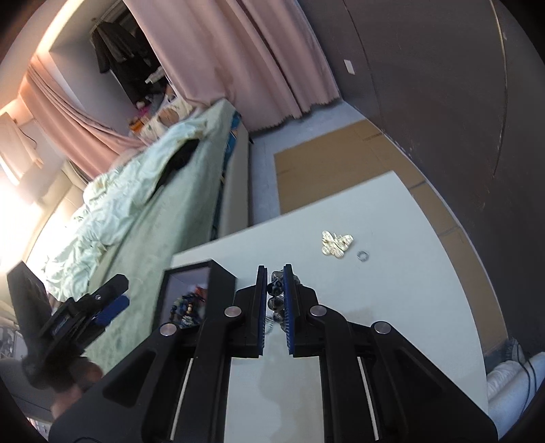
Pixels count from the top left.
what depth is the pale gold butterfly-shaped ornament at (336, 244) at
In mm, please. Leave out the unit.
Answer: 254
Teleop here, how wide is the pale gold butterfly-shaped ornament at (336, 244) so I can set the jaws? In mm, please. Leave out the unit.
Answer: 37
